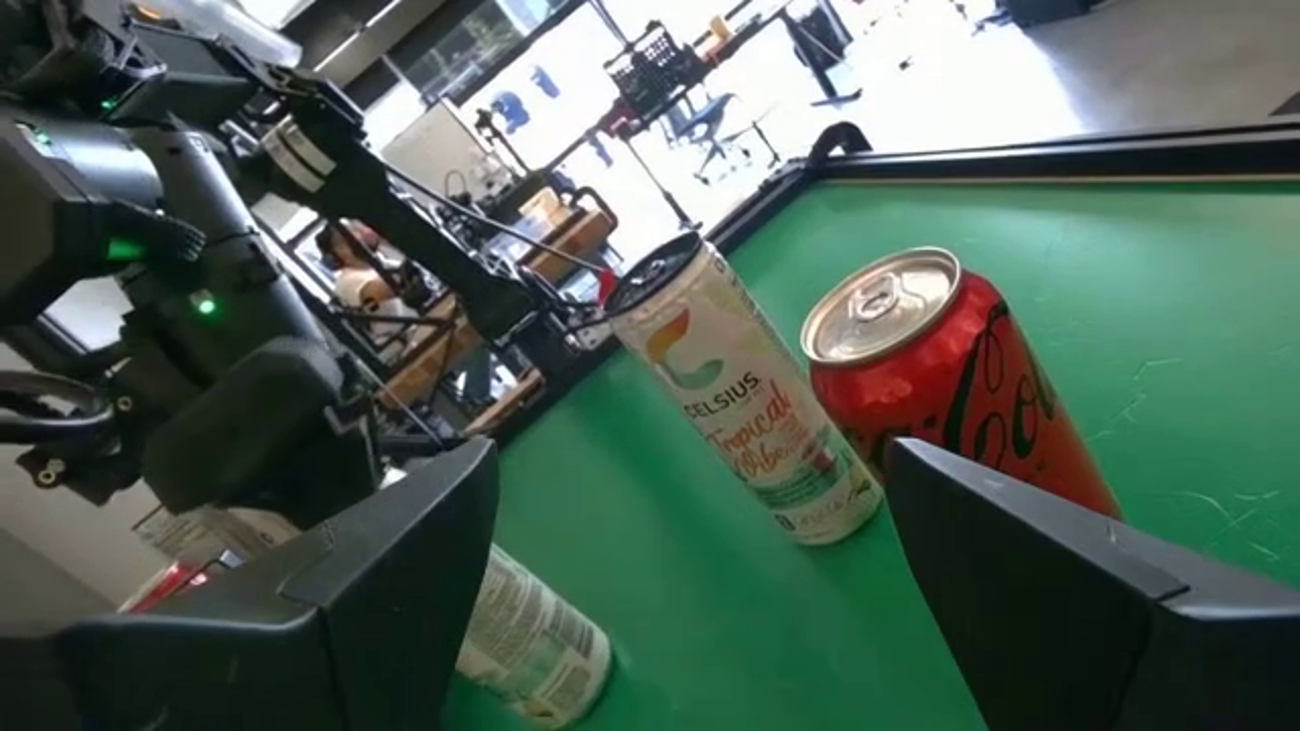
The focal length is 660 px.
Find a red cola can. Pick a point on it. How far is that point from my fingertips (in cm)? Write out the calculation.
Where the fingertips would meet: pixel (713, 480), depth ~ 10.9 cm
Red cola can: pixel (927, 374), depth ~ 18.9 cm
Ahead = object depth - fingertip depth = 18.9 - 10.9 = 8.0 cm
Right of the fingertips ~ 6.9 cm
Down from the fingertips ~ -1.7 cm
Total distance = sqrt(ahead**2 + right**2 + down**2) = sqrt(8.0**2 + 6.9**2 + (-1.7)**2) = 10.7 cm
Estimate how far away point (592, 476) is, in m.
0.566
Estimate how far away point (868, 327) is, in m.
0.207
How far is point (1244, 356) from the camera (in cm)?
26.3
